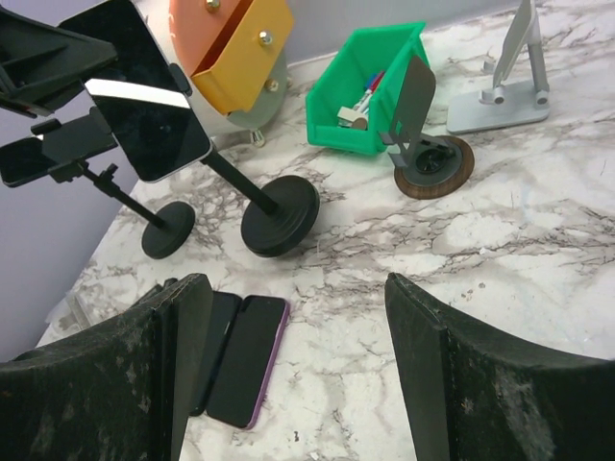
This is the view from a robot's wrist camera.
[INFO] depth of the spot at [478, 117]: 45.2 cm
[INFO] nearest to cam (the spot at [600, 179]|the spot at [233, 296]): The spot at [600, 179]
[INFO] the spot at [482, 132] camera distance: 44.7 cm
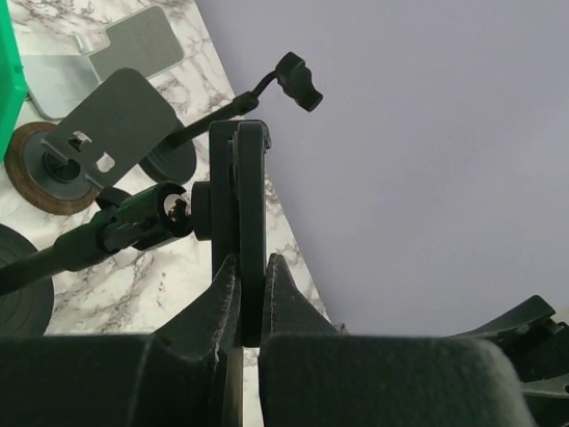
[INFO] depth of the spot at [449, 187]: 71.9 cm
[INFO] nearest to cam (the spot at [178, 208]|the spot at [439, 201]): The spot at [178, 208]
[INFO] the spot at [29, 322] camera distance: 28.7 cm
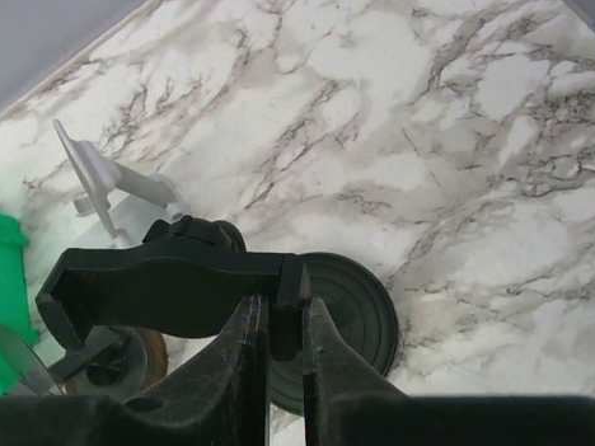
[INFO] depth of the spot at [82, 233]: 44.1 cm
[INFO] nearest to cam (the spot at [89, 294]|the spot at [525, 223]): The spot at [89, 294]
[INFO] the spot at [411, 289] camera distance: 35.2 cm
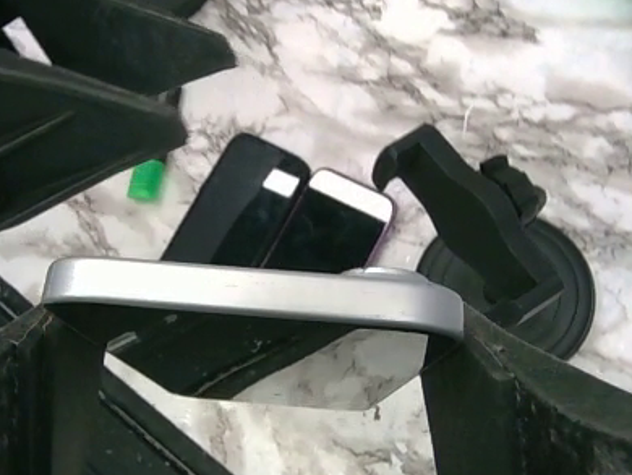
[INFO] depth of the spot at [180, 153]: 52.8 cm
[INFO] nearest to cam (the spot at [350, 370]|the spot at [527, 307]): The spot at [350, 370]
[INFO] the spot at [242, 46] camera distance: 53.5 cm
